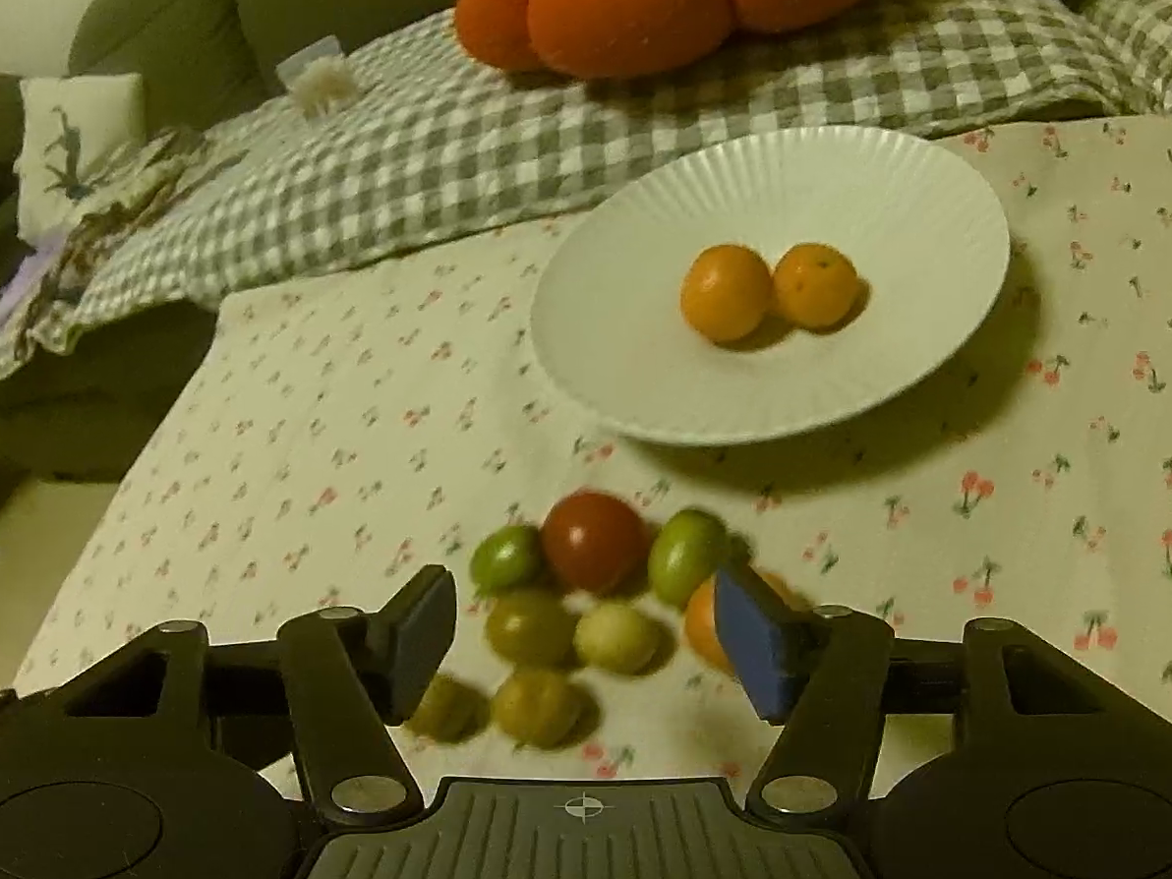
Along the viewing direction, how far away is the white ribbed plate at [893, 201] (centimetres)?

~31.0 centimetres.

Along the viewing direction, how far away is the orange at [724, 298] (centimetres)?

~29.3 centimetres.

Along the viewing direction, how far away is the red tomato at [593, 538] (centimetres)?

~24.9 centimetres.

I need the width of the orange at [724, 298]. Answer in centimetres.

~3.7 centimetres.

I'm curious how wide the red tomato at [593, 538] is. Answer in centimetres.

~3.6 centimetres.

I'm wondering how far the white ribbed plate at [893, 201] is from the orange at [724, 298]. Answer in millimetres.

~101 millimetres.

